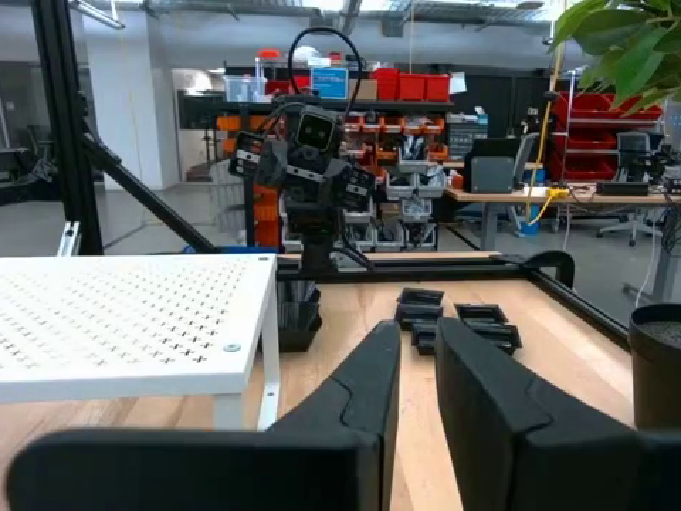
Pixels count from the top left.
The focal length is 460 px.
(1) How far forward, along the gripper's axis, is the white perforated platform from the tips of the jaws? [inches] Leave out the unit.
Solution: 5.5
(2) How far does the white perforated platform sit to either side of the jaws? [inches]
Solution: left 7.8
